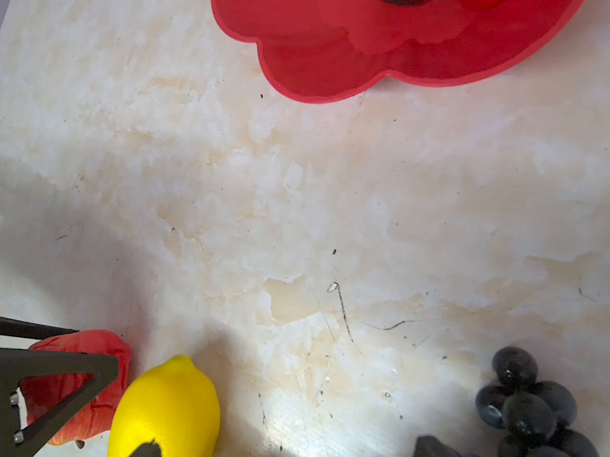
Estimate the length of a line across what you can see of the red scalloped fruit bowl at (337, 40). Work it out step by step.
True size ~ 18.3 cm
Edges: (220, 28), (562, 28)
Size in pixels = 562 - 220 = 342 px
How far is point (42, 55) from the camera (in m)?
0.43
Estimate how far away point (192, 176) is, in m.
0.29
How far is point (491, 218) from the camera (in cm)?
19.1
